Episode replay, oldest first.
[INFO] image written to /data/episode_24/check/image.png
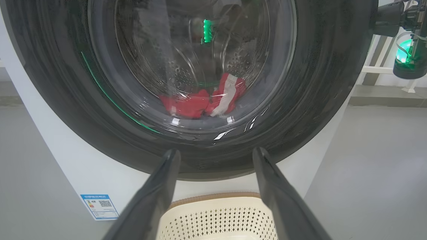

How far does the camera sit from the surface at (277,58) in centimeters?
About 31.9cm.
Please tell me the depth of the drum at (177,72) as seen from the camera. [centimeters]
About 39.0cm.
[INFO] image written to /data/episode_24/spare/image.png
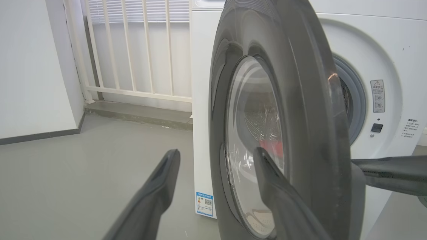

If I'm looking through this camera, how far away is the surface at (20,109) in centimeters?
About 127.3cm.
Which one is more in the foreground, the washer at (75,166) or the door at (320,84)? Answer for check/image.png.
The door.
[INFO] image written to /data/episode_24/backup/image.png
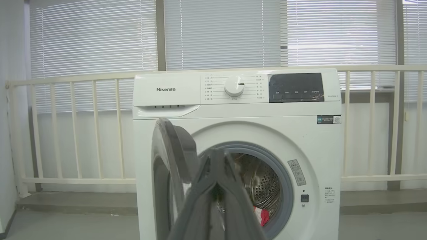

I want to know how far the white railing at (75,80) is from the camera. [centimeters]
About 140.1cm.
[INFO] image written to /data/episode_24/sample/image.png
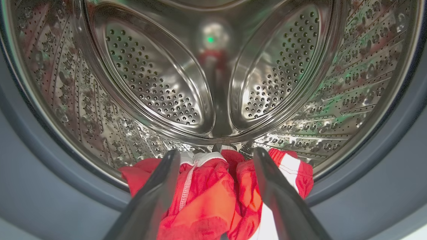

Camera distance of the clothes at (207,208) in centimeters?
About 15.7cm.
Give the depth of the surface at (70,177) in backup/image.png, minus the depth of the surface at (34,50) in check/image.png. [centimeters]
123.8cm.
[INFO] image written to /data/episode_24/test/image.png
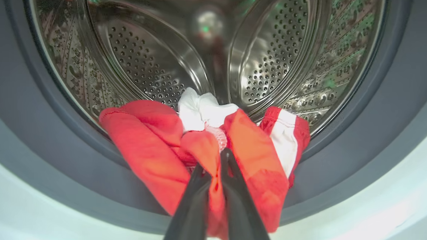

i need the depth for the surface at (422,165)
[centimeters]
About 13.8cm.
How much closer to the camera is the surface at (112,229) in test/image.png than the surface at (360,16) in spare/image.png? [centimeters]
21.6cm.
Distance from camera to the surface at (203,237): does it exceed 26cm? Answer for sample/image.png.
No.
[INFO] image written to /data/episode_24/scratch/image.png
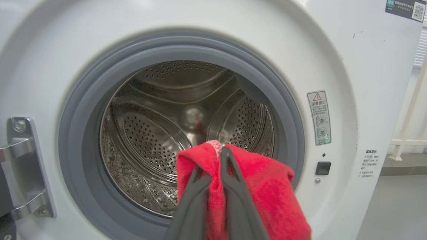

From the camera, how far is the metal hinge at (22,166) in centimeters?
About 21.4cm.
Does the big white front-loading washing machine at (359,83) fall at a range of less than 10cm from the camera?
No.
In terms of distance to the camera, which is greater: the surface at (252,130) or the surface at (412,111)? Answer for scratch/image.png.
The surface at (412,111).
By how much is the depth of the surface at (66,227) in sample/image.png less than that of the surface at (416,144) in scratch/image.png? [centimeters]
121.0cm.
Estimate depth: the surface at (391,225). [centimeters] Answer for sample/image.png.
About 10.9cm.
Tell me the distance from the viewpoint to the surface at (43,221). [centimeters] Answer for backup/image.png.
About 127.8cm.
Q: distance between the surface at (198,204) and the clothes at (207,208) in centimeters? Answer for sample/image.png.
About 0.9cm.
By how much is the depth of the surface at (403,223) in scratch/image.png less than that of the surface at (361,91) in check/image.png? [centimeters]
56.9cm.
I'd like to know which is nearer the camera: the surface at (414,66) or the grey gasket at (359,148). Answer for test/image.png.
The surface at (414,66).
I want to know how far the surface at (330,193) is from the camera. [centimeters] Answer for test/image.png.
About 14.2cm.
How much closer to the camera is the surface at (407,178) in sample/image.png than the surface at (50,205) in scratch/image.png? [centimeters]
13.0cm.
